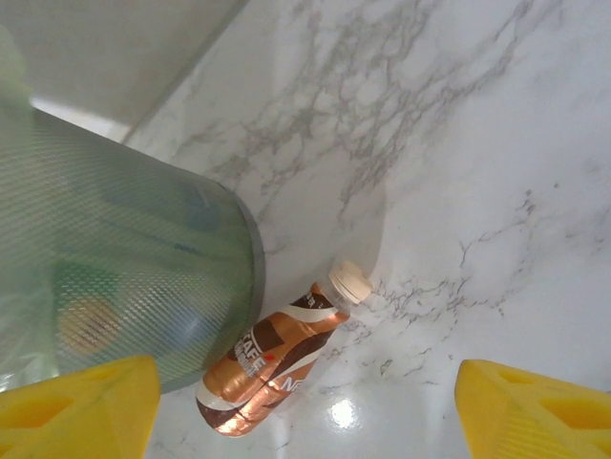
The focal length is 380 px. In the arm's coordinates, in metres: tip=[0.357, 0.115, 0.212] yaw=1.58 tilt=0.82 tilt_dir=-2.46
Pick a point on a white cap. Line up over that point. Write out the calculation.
White cap: at (351, 282)
Spot straight below the gripper: (468, 329)
Error right in the picture ~ -0.071 m
Error up in the picture ~ 0.032 m
Picture right, in the arm's axes = (cos(yaw), sin(yaw)) = (cos(1.58), sin(1.58)) = (-0.009, 1.000)
Picture up, in the arm's axes = (-sin(yaw), cos(yaw)) = (-1.000, -0.009)
Move = error right * picture right + error up * picture up = -0.071 * (-0.009, 1.000) + 0.032 * (-1.000, -0.009) = (-0.031, -0.071) m
Goal = tip + move = (0.357, 0.115) + (-0.031, -0.071) = (0.326, 0.044) m
Length of the move = sqrt((-0.031)**2 + (-0.071)**2) = 0.077 m
Lined up before the move (within 0.02 m)? 0.077 >= 0.02, so no
